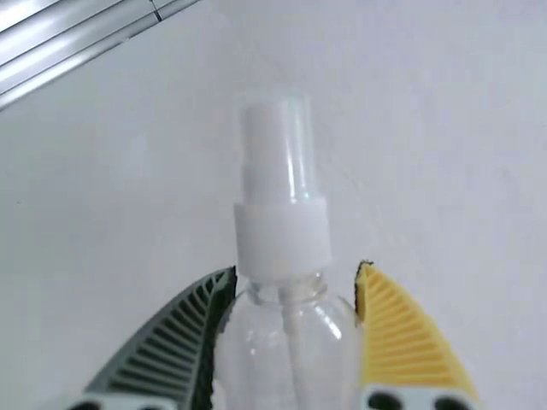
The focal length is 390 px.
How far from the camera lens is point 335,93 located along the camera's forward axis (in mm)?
283

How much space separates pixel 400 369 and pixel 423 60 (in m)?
0.254

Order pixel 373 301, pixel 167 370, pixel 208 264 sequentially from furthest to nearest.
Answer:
pixel 208 264, pixel 373 301, pixel 167 370

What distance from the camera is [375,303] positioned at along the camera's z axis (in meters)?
0.130

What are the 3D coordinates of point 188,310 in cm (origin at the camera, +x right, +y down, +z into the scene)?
(-2.8, 3.4, 12.5)

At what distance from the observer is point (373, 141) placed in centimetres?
27.5

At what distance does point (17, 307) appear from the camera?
0.253 meters

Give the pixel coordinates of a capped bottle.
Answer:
(286, 346)

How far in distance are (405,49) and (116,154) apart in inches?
8.93

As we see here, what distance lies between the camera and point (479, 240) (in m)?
0.257

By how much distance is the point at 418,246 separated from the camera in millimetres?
257

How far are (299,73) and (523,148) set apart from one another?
16.7cm

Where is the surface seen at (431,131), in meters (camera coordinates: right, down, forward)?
(0.112, -0.053, 0.276)

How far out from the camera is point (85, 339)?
0.248 m

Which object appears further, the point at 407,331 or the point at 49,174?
the point at 49,174

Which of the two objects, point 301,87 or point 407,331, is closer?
point 407,331

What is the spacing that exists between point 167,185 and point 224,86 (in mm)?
85

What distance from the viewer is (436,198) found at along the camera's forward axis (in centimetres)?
26.4
